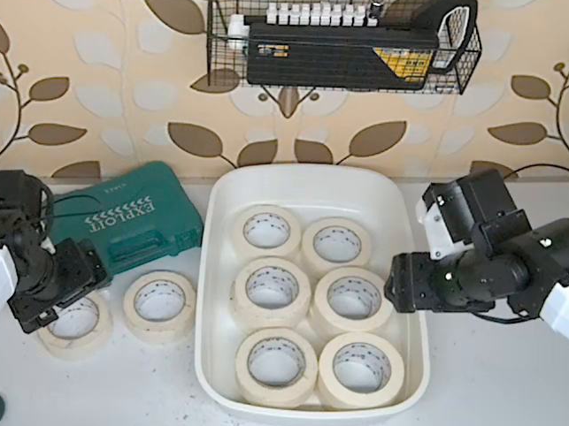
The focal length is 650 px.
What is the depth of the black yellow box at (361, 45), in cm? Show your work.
Edges: (361, 1), (361, 89)
Actual size ≈ 11.7 cm
Apparent size = 89 - 1 = 88 px
Depth = focal length * actual size / apparent size = 650 * 11.7 / 88 = 86.4 cm
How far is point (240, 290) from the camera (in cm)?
99.2
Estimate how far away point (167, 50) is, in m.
1.051
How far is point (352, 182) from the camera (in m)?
1.126
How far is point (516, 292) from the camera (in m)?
0.578
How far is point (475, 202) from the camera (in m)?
0.618
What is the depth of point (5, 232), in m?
0.599
